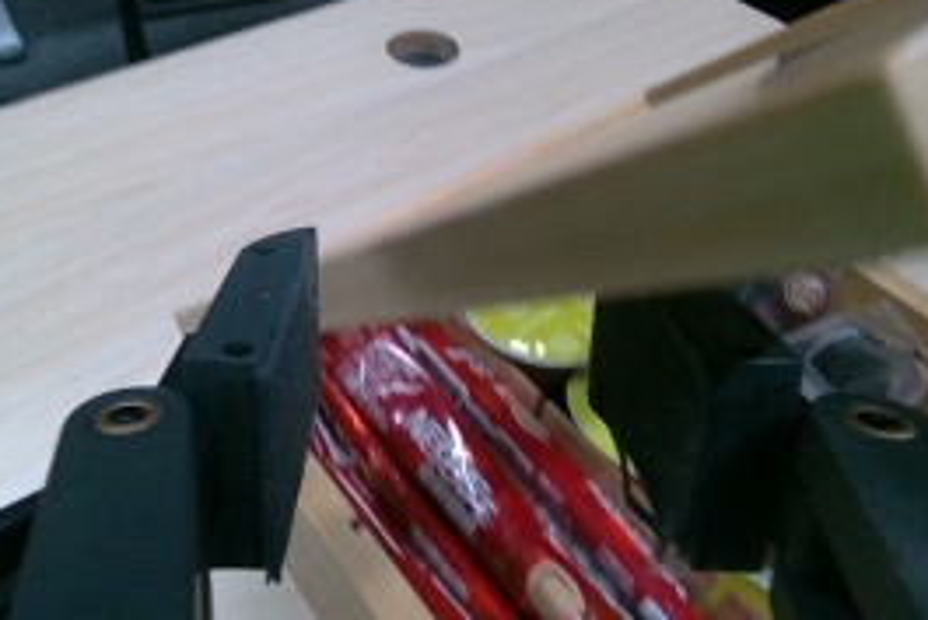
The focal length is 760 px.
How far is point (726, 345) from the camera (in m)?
0.076
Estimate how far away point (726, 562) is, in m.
0.080
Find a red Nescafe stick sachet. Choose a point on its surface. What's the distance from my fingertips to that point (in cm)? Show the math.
Where the fingertips would meet: pixel (460, 306), depth ~ 11.4 cm
Red Nescafe stick sachet: pixel (383, 376), depth ~ 23.9 cm
Forward = object depth - fingertip depth = 23.9 - 11.4 = 12.5 cm
Right of the fingertips ~ -1.4 cm
Down from the fingertips ~ 3.0 cm
Total distance = sqrt(forward**2 + right**2 + down**2) = sqrt(12.5**2 + (-1.4)**2 + 3.0**2) = 12.9 cm
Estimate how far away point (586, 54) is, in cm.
52.1
